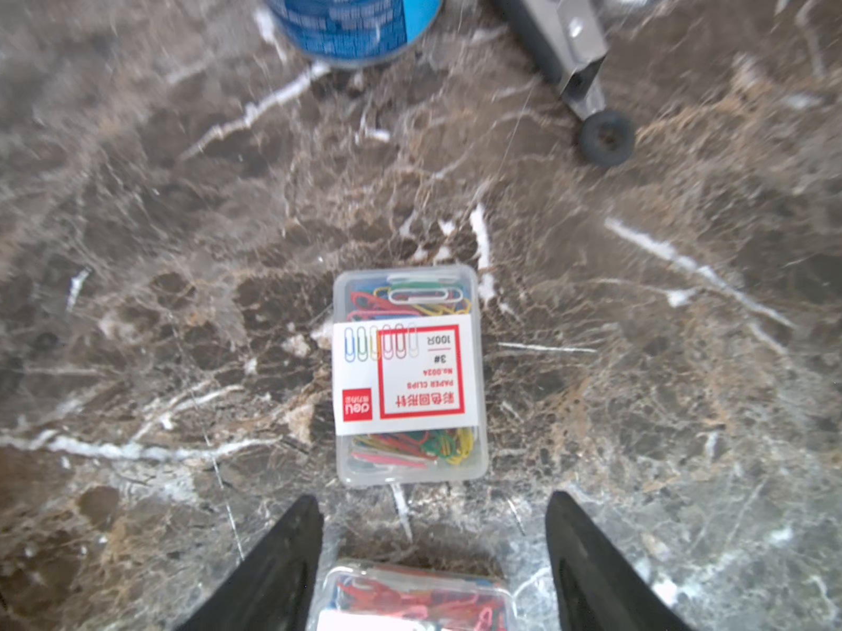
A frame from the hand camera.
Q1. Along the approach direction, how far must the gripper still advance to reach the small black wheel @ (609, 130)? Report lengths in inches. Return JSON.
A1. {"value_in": 4.0}

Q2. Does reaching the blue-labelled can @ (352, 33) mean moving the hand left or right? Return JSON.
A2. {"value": "left"}

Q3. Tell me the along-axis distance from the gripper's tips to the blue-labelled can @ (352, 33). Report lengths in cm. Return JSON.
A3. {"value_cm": 11.1}

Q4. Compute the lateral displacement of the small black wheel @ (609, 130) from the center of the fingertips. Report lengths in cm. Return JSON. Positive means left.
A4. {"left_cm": -7.2}

